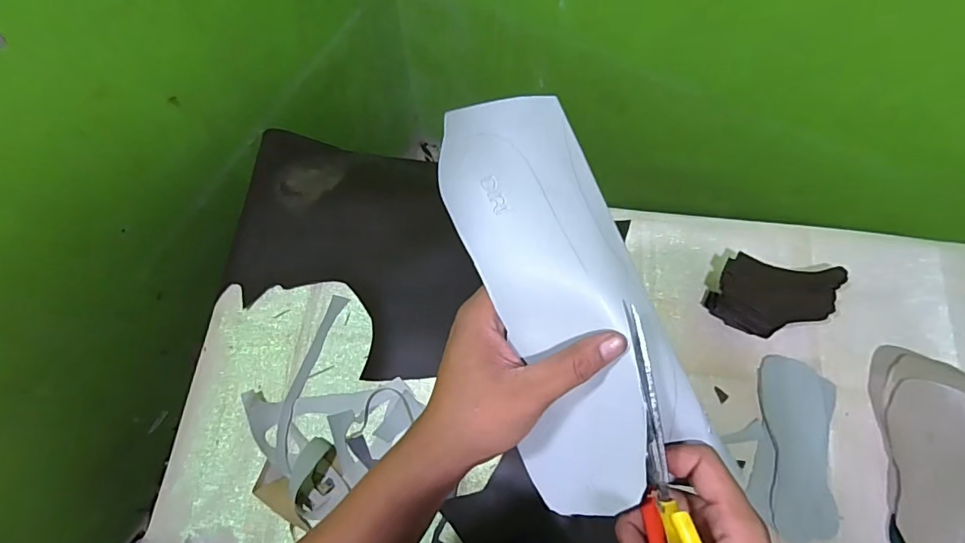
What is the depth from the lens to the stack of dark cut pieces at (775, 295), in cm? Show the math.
Edges: (705, 290), (835, 309)
Physical size across the view ≈ 20.0 cm
Apparent size = √((835 − 705)² + (309 − 290)²) = 131 px
Focal length ≈ 500 px
Depth = focal length × physical size / apparent size = 500 × 20.0 / 131 = 76.3 cm
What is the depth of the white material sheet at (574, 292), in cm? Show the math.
Edges: (455, 109), (637, 503)
Physical size across the view ≈ 26.8 cm
Apparent size = √((637 − 455)² + (503 − 109)²) = 434 px
Depth = focal length × physical size / apparent size = 500 × 26.8 / 434 = 30.9 cm
